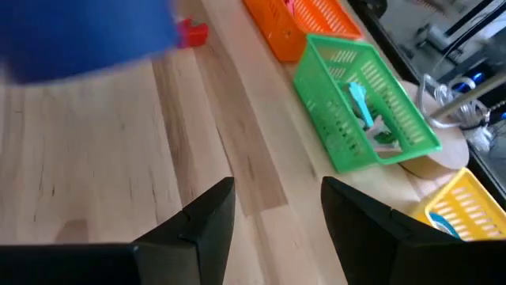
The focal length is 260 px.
In a right-to-left scan of the image, is the yellow basket at (462,203) met after or before the midpoint?
Answer:
Before
Suppose the blue tape roll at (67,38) gets flicked horizontally so it leaves the picture as soon as possible. Does it go left or right?
Answer:
Left
Which direction, left or right, would you tug the yellow basket at (462,203) to get it nearer the middle of the image?
Answer:
Left
Dragging the green basket at (340,62) to the left in the image: toward the centre or away from the centre?
Answer:
Toward the centre
